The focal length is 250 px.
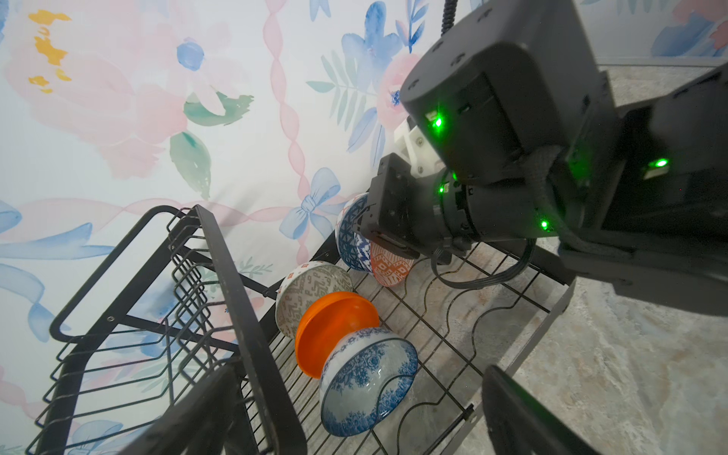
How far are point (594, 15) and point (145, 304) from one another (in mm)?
843

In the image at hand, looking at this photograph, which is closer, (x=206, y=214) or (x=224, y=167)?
(x=206, y=214)

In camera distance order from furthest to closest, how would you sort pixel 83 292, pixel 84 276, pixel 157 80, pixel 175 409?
pixel 84 276 → pixel 157 80 → pixel 83 292 → pixel 175 409

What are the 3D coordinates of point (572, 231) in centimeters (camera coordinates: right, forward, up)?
(9.8, 11.7, 0.1)

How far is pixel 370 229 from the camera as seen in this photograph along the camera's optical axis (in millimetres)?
207

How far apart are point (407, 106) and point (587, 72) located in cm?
7.2

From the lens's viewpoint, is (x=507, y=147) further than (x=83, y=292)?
No

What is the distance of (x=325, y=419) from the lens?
0.253 meters

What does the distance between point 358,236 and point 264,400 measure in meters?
0.243

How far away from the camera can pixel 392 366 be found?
0.312m

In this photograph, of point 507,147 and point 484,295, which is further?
point 484,295

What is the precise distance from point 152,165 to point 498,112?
40.3 cm

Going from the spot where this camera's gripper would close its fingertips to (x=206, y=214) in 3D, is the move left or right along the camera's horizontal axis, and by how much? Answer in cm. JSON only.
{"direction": "left", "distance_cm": 16.0}

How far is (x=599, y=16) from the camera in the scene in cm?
41.4

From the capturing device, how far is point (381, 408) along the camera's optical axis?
11.84 inches

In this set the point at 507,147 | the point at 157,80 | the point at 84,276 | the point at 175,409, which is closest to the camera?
the point at 175,409

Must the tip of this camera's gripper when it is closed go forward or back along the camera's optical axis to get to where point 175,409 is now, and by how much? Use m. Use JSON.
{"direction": "back", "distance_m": 0.024}

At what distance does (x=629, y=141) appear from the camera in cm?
12.8

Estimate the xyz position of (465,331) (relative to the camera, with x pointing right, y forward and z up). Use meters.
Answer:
(0.127, 0.303, -0.108)

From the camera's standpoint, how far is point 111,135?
0.303m

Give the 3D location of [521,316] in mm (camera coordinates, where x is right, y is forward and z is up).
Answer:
(183, 286, -86)

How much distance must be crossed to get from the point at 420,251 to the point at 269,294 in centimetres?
25.4

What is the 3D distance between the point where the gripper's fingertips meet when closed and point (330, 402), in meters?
0.214

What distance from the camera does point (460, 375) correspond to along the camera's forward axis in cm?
28.6

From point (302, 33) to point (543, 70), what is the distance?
1.234 ft

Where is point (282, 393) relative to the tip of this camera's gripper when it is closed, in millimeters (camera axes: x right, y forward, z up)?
(-36, 28, -20)

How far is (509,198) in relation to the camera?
14.6 cm
